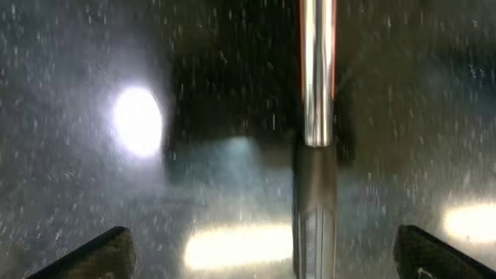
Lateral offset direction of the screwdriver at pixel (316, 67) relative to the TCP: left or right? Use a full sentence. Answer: The screwdriver at pixel (316, 67) lies to the gripper's right.
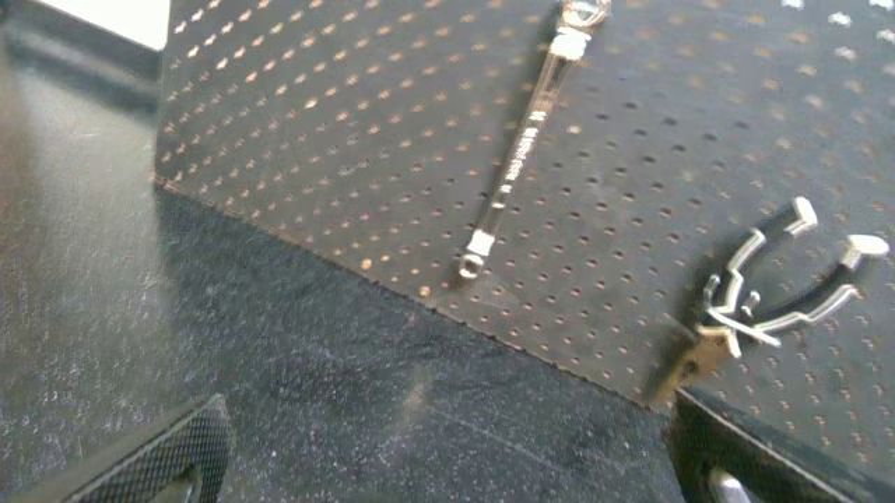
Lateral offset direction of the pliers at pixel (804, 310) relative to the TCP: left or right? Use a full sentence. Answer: The pliers at pixel (804, 310) lies to the gripper's right.
